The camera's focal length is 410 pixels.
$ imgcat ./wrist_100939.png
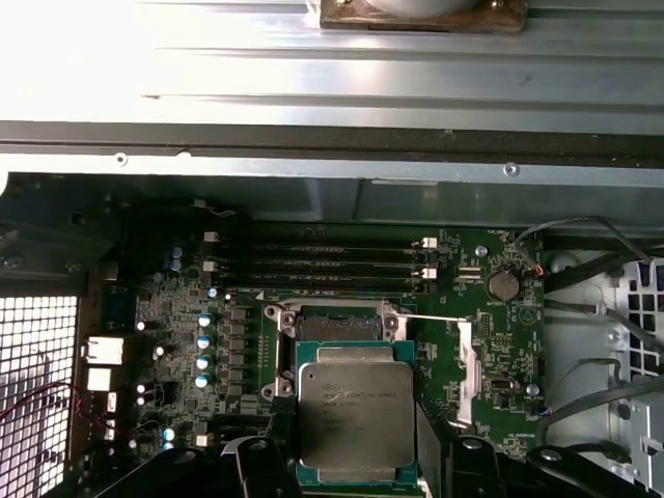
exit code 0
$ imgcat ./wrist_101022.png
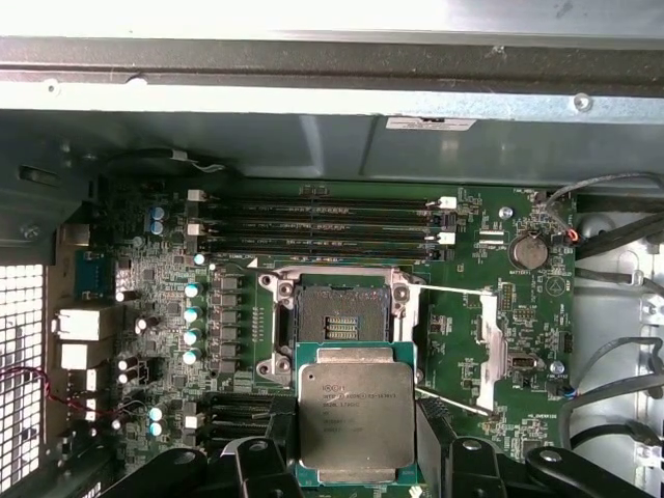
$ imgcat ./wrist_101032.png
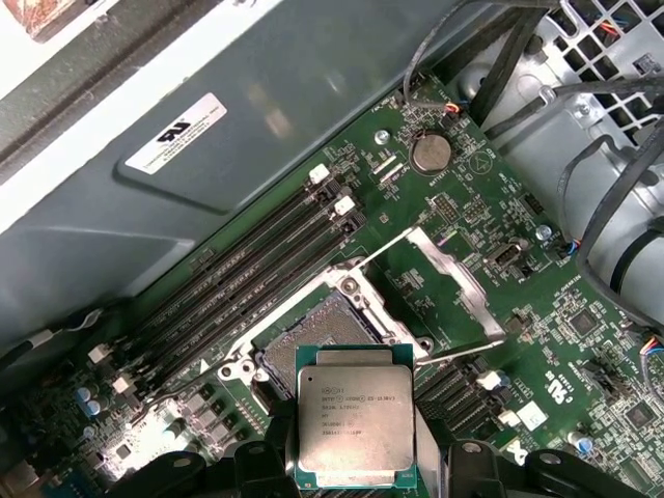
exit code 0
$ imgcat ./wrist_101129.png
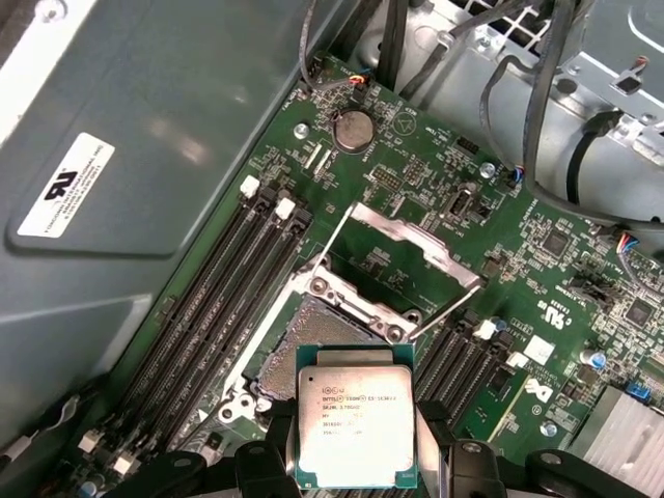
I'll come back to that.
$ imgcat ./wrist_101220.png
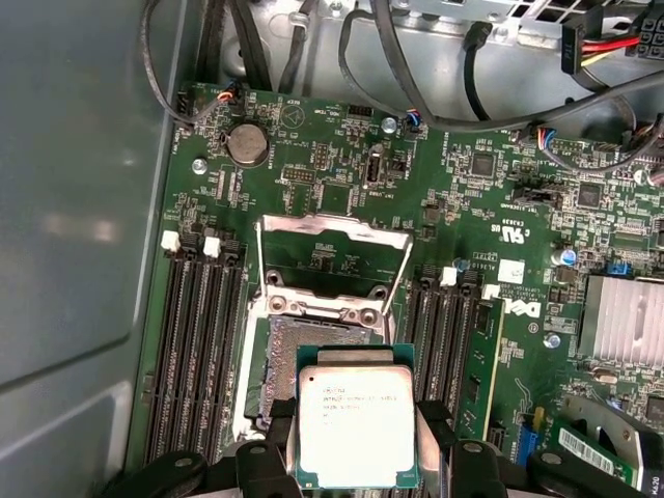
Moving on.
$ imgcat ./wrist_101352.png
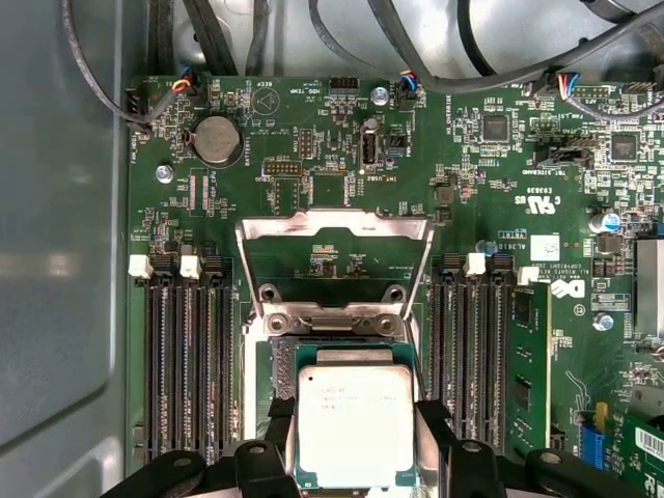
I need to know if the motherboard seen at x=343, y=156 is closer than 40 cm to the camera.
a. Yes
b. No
a.
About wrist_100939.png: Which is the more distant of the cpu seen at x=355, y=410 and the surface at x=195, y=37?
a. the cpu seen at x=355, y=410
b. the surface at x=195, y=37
b.
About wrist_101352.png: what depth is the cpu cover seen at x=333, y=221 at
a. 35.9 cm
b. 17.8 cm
b.
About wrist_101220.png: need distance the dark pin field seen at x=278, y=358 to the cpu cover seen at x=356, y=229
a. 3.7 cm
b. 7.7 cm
b.
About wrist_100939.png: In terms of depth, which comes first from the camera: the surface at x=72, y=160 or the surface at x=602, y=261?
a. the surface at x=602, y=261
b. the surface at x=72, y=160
b.
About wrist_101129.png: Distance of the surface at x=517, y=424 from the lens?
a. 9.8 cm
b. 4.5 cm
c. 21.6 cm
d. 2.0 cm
c.
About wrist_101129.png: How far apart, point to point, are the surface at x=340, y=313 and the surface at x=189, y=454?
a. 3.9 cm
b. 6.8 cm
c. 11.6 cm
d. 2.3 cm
c.
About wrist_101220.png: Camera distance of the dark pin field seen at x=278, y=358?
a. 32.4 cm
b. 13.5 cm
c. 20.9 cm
c.
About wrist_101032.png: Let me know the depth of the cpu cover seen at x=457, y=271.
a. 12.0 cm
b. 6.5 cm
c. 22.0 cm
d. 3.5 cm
c.
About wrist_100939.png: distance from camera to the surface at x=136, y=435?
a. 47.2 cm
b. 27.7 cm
b.
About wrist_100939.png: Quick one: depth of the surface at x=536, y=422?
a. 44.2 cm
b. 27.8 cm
b.
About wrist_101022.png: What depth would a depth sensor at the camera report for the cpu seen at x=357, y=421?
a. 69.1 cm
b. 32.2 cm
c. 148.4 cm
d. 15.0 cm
d.
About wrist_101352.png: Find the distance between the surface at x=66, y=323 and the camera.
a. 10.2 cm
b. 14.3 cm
b.
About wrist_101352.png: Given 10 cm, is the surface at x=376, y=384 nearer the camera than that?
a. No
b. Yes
a.
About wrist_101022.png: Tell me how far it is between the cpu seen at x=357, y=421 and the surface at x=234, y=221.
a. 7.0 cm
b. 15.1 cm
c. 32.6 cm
b.
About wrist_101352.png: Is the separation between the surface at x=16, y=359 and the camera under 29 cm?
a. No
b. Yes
b.
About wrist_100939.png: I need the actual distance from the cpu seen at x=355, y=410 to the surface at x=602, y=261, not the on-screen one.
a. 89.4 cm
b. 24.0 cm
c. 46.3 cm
b.
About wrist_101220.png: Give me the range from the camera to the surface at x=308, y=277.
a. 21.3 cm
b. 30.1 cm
a.
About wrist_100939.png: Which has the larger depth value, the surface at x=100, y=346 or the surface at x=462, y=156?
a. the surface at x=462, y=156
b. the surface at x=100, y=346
b.
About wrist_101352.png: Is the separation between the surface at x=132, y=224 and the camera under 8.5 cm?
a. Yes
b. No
b.
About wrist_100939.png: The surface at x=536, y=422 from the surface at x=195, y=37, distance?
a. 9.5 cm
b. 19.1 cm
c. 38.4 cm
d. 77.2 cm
c.
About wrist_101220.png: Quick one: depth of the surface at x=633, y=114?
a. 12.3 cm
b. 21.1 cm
b.
